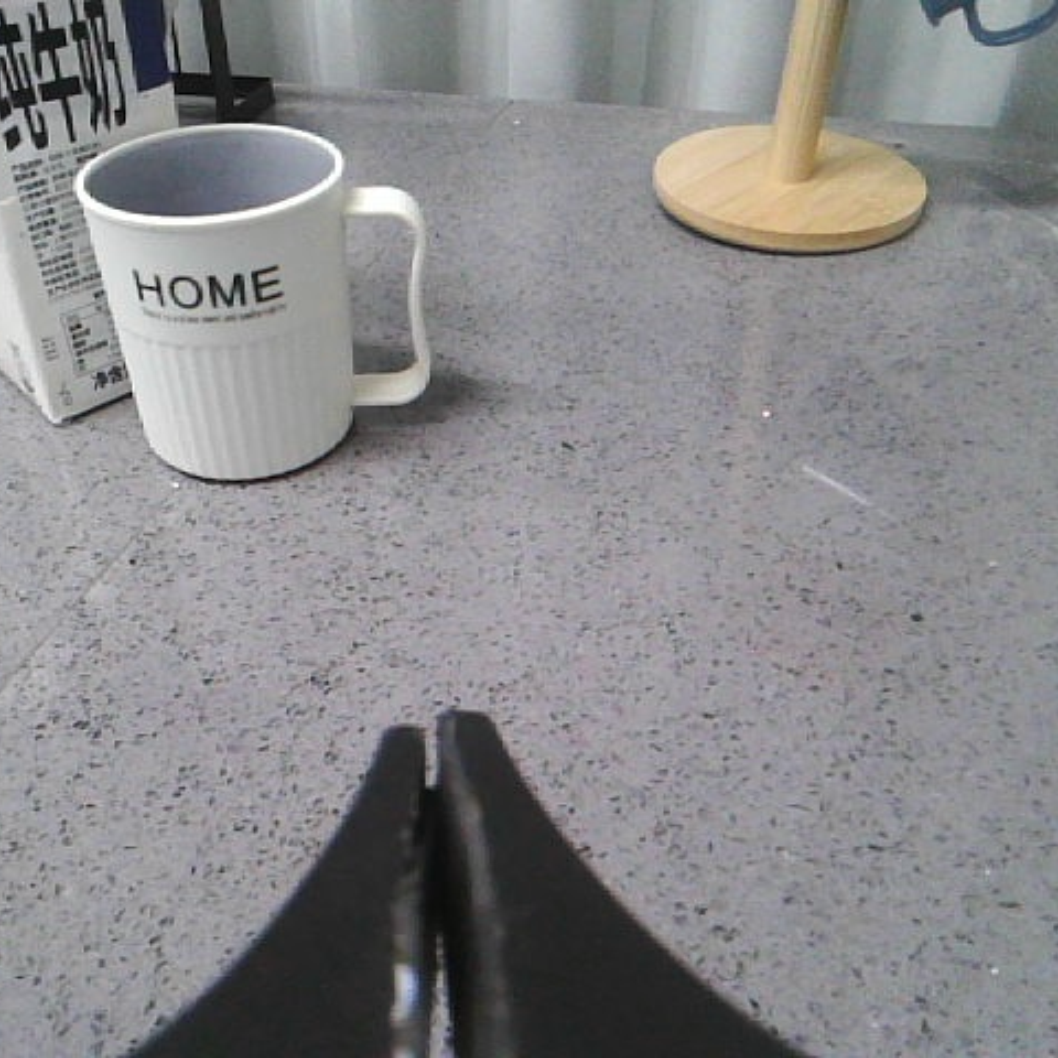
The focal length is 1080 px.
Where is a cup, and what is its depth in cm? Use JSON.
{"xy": [243, 298], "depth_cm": 30.6}
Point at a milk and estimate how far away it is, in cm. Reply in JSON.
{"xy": [31, 188], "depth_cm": 34.1}
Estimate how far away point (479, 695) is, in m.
0.282
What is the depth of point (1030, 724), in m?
0.268
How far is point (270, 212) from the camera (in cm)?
29.3
